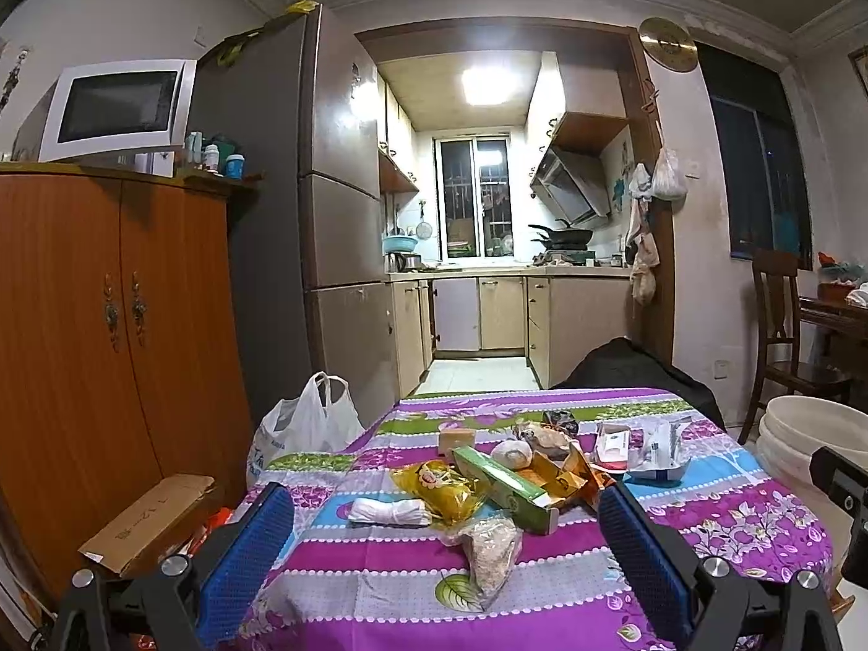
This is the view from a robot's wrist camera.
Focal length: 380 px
gripper aperture needed for the yellow wrapper @ (452, 497)?
1.9 inches
Of the two, the white plastic bag @ (297, 425) and the green carton @ (531, 506), which one is farther back?
the white plastic bag
At what distance from the camera does the yellow wrapper @ (452, 497) appear?
14.9 inches
